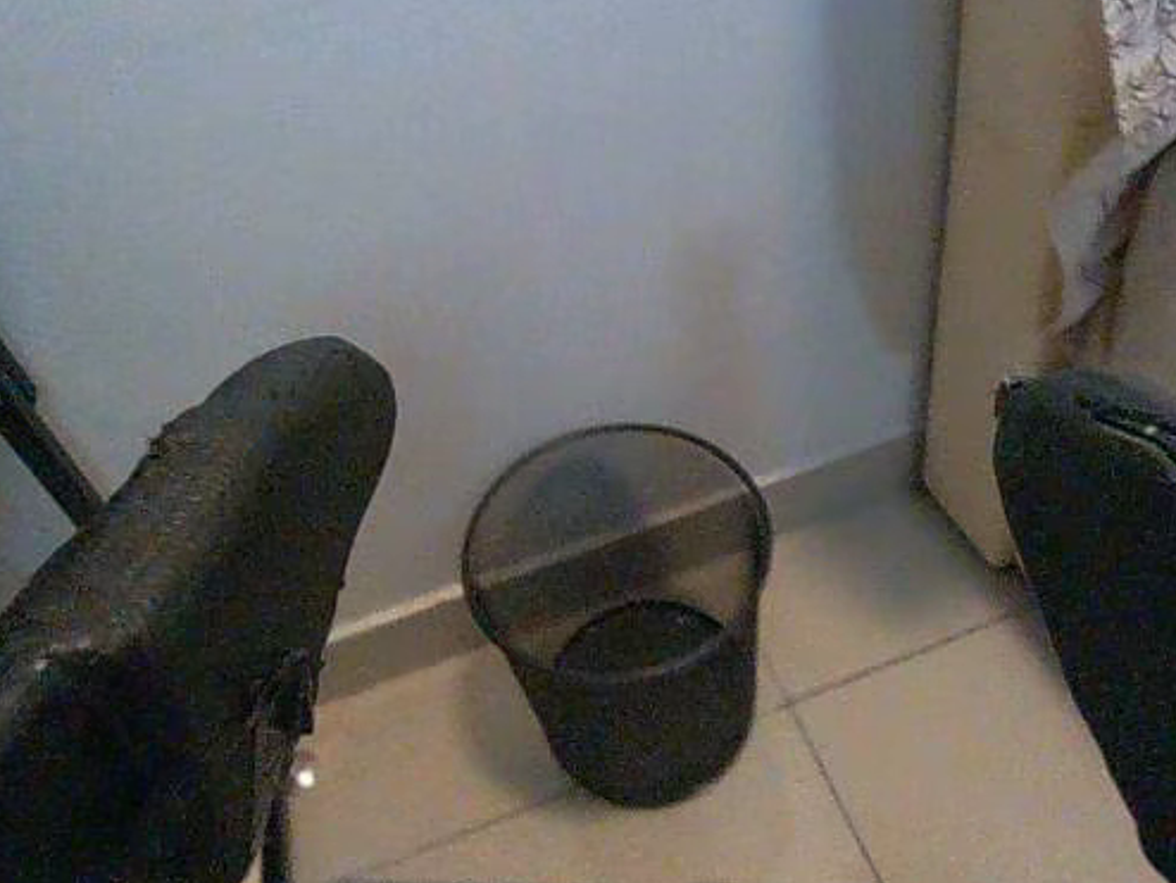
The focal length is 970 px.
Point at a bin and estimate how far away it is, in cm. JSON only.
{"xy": [620, 612], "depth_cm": 94.6}
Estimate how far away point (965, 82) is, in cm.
71.9
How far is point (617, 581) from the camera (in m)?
0.944
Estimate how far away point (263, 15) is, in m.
0.607
